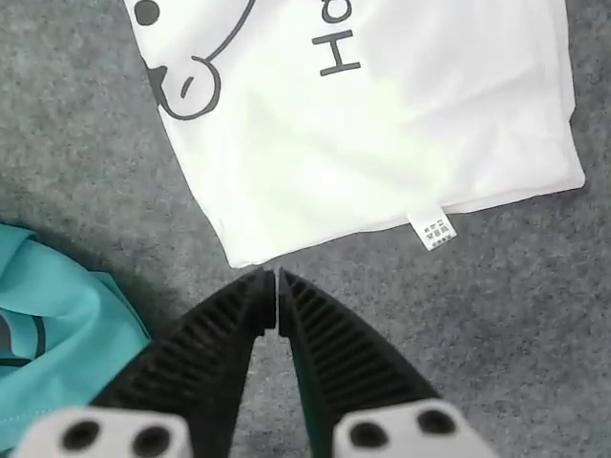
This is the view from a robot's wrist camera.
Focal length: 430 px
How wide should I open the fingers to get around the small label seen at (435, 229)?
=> 14mm.
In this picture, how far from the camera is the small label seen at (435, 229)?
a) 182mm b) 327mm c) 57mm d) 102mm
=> a
